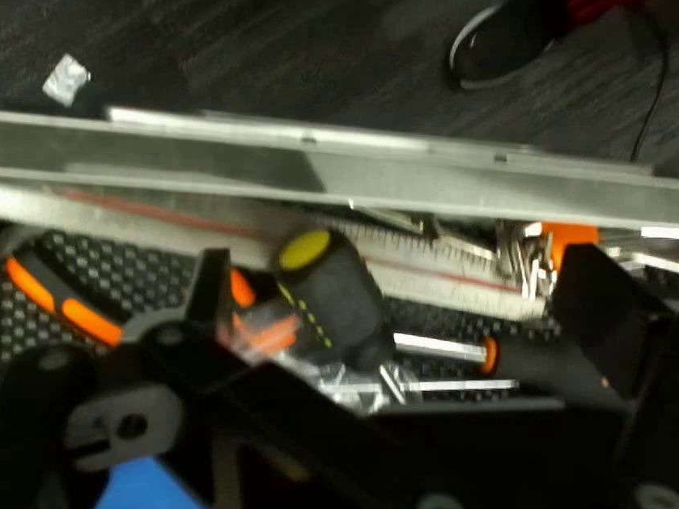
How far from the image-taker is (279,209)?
0.25 m

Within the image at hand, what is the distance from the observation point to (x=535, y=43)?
1.05 meters

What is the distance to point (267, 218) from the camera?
0.25 metres

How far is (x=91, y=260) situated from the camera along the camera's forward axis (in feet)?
0.79

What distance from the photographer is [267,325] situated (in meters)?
0.25

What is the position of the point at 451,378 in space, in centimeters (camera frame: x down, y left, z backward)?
(5.8, -5.3, -28.3)

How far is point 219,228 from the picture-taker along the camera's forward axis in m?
0.24

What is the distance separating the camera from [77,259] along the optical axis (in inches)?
9.40

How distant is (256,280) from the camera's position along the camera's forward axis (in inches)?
9.92

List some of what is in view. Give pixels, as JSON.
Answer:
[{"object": "metal ruler", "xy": [455, 282]}]

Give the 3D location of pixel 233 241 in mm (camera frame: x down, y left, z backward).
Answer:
(-5, 44, -246)
